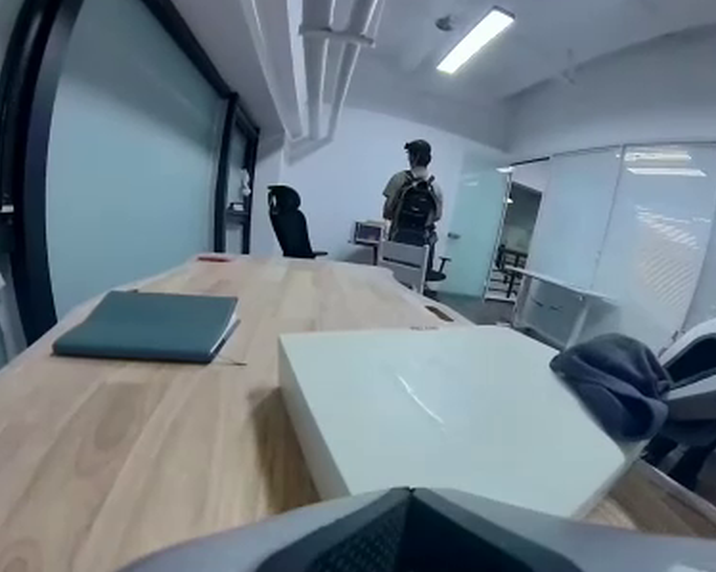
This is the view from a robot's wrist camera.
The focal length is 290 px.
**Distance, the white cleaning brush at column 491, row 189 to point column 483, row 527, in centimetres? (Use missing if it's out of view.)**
missing

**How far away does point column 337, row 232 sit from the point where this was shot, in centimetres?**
Close to 400.2 cm.

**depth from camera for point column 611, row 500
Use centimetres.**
The depth is 13.6 cm.

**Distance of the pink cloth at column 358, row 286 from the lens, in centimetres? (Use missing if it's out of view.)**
missing

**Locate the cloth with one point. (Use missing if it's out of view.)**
column 615, row 379

